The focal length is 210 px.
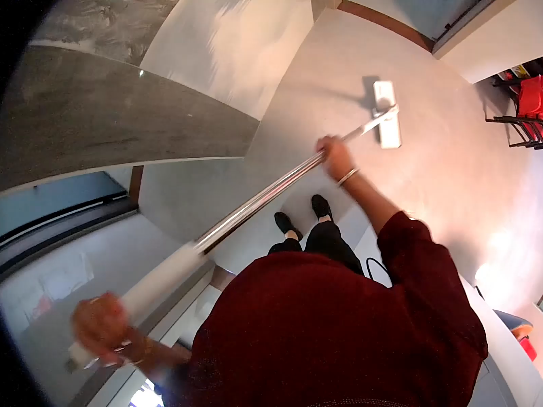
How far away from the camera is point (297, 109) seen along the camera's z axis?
124.4cm

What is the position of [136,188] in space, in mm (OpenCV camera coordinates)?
(-1303, -147, 1693)

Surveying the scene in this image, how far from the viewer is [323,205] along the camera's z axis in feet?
4.05

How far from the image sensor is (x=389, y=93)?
2.999 feet

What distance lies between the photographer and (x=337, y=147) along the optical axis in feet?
1.36

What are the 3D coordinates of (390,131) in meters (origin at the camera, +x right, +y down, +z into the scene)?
(0.655, -0.415, 0.993)

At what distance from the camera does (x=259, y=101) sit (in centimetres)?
109.4

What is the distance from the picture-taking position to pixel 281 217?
1.38 m

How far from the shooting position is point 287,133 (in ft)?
4.37

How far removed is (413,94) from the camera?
34.69 inches

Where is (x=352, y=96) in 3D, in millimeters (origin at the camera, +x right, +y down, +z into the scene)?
(473, -664, 1100)

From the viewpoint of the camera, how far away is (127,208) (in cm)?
175.5

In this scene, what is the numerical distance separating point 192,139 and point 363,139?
0.90 metres

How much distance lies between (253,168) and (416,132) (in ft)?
3.70
